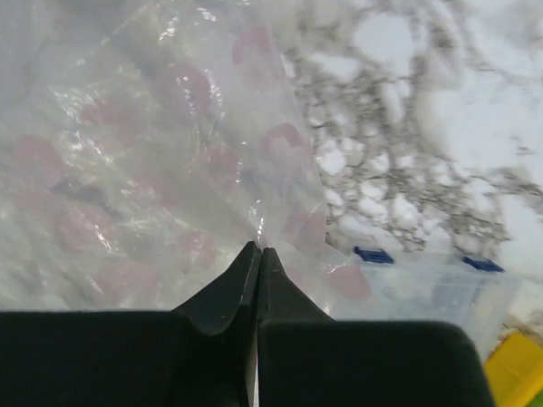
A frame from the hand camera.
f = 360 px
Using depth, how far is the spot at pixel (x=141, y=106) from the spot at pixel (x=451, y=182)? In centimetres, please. Roughly 27.3 centimetres in a straight line.
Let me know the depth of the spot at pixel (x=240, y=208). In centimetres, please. About 28.8 centimetres from the camera.
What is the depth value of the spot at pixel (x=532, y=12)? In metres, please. It's 0.289 metres away.
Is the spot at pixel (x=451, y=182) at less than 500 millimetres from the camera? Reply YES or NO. YES
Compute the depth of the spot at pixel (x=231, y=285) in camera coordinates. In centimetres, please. It's 9.7 centimetres away.
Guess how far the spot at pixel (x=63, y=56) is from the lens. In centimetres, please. Roughly 22.8 centimetres from the viewpoint.
